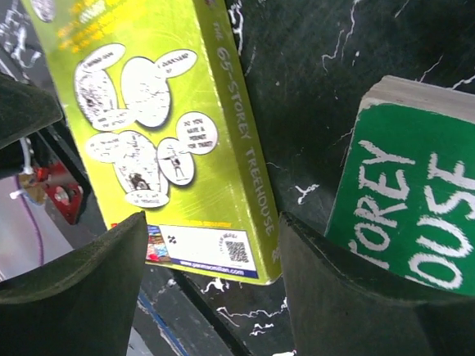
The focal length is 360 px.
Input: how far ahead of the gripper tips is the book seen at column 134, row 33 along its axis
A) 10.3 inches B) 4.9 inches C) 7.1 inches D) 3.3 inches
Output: D
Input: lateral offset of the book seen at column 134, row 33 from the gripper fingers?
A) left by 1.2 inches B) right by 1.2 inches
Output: A
